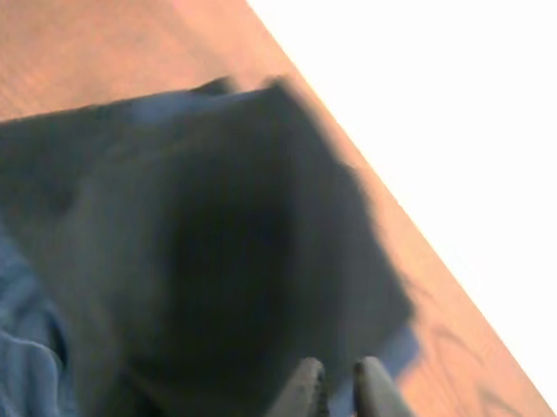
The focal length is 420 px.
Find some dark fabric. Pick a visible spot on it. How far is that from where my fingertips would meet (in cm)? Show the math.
Where the fingertips would meet: at (335, 378), depth ~ 9.5 cm
Dark fabric: at (185, 215), depth ~ 23.6 cm
Ahead = object depth - fingertip depth = 23.6 - 9.5 = 14.1 cm
Right of the fingertips ~ -8.7 cm
Down from the fingertips ~ -4.3 cm
Straight-line distance = sqrt(ahead**2 + right**2 + down**2) = sqrt(14.1**2 + (-8.7)**2 + (-4.3)**2) = 17.1 cm
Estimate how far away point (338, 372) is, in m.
0.255
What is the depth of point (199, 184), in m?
0.239
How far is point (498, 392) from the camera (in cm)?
56.4
